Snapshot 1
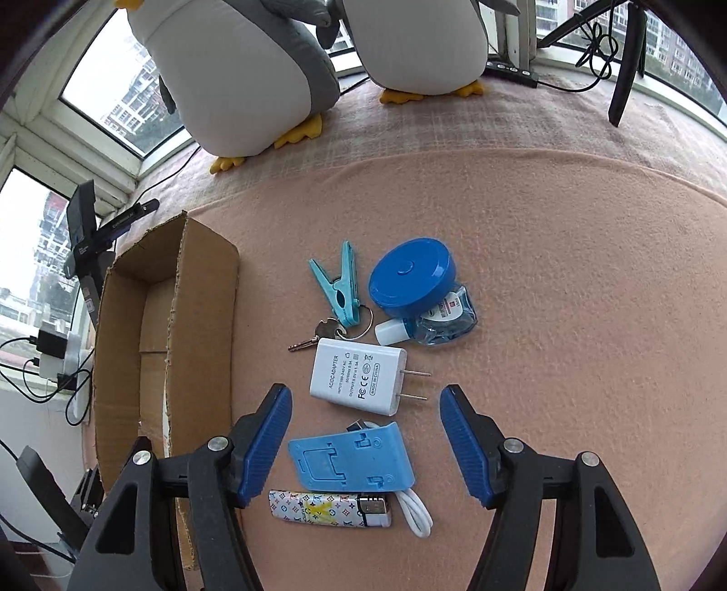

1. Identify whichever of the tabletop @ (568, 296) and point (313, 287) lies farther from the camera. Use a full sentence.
Ranking the tabletop @ (568, 296) and point (313, 287) by depth, the farther comes out as point (313, 287).
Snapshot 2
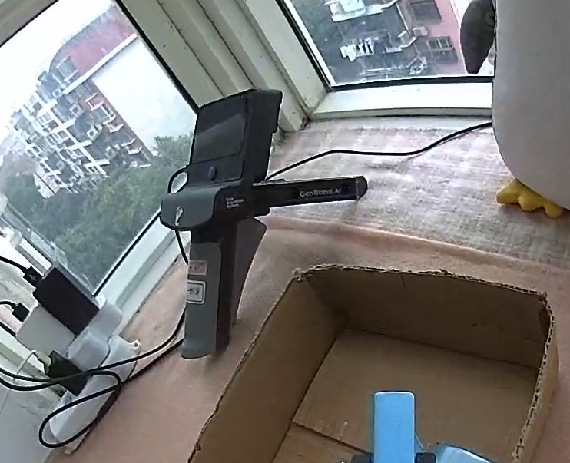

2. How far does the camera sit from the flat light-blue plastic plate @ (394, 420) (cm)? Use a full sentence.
From the lens, the flat light-blue plastic plate @ (394, 420) is about 10.3 centimeters away.
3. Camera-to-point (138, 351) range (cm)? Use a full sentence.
In this image, the depth of point (138, 351) is roughly 46.0 centimeters.
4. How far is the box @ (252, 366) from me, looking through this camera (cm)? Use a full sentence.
In this image, the depth of the box @ (252, 366) is roughly 27.6 centimeters.
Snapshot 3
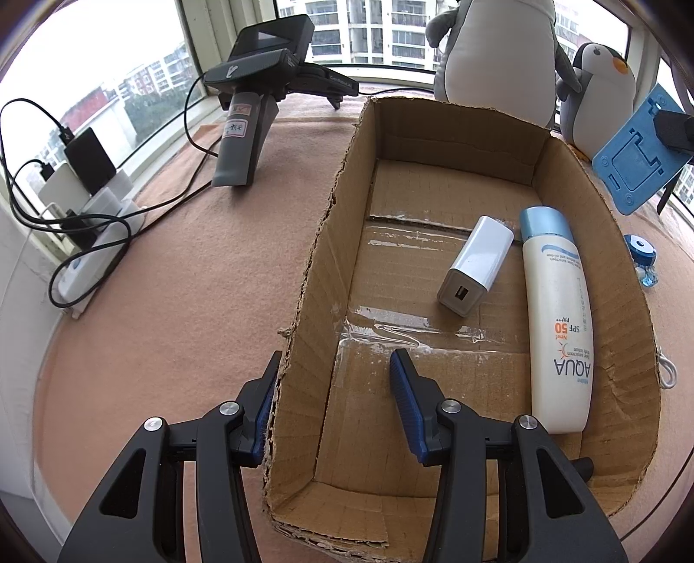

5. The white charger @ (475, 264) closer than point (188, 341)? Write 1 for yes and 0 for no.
1
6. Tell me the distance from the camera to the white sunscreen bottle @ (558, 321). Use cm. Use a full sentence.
From where the picture was taken, the white sunscreen bottle @ (558, 321) is about 10.2 centimeters away.
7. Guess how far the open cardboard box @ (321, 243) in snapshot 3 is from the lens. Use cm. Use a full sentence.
The image puts the open cardboard box @ (321, 243) in snapshot 3 at a depth of 9.8 centimeters.
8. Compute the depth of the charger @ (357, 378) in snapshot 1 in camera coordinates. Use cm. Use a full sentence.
The depth of the charger @ (357, 378) in snapshot 1 is 14.0 centimeters.
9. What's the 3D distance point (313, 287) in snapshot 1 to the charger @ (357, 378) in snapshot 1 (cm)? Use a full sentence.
As the crow flies, point (313, 287) in snapshot 1 to the charger @ (357, 378) in snapshot 1 is 7.5 centimeters.
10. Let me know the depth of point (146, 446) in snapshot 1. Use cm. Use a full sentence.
From the look of it, point (146, 446) in snapshot 1 is 19.1 centimeters from the camera.
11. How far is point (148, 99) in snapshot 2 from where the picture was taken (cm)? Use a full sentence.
Point (148, 99) in snapshot 2 sits 57.0 centimeters from the camera.
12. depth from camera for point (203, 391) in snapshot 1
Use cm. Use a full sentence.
Point (203, 391) in snapshot 1 has a depth from the camera of 15.6 centimeters.
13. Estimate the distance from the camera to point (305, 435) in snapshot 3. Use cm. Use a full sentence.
Point (305, 435) in snapshot 3 sits 8.8 centimeters from the camera.
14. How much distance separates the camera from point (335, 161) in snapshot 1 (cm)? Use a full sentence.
Point (335, 161) in snapshot 1 is at a depth of 21.5 centimeters.
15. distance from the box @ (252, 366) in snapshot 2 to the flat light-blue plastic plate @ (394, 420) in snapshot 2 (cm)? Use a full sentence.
The box @ (252, 366) in snapshot 2 and the flat light-blue plastic plate @ (394, 420) in snapshot 2 are 18.2 centimeters apart.
